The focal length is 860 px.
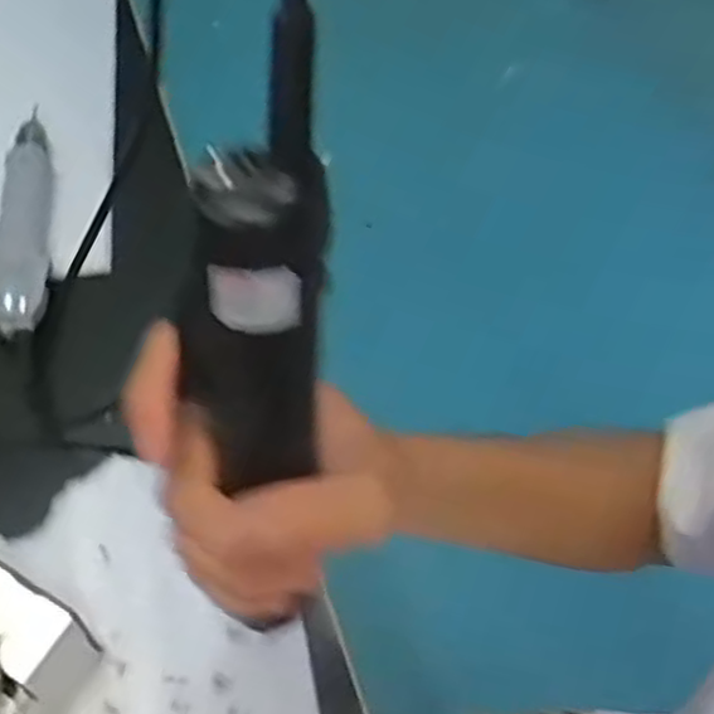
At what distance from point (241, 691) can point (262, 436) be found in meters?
0.26

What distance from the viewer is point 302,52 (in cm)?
20.3

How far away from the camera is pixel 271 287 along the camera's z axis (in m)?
0.22

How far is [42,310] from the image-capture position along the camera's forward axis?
0.60 meters

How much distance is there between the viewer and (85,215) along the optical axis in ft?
2.09

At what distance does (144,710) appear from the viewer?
47.1 cm

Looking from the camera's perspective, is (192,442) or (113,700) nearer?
(192,442)

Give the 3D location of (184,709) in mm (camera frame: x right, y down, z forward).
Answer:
(-96, 196, 472)

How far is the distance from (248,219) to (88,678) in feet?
1.20

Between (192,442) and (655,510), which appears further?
(655,510)

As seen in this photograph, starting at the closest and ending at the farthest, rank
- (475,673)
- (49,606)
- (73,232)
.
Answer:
(49,606), (73,232), (475,673)

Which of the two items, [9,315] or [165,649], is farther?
[9,315]

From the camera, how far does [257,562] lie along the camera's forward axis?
0.923 ft

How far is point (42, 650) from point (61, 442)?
17.7 cm

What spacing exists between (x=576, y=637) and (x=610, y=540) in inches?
16.65

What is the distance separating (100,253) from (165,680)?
0.32 meters

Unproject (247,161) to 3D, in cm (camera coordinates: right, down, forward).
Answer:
(-2.7, -4.9, 21.4)

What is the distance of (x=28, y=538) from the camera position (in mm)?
519

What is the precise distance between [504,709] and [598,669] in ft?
0.33

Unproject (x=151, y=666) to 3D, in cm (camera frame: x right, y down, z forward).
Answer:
(-11.7, 17.7, 48.3)

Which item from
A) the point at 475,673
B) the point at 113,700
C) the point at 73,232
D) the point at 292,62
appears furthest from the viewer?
the point at 475,673

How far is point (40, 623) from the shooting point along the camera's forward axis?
426mm

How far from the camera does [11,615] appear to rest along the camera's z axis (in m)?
0.43
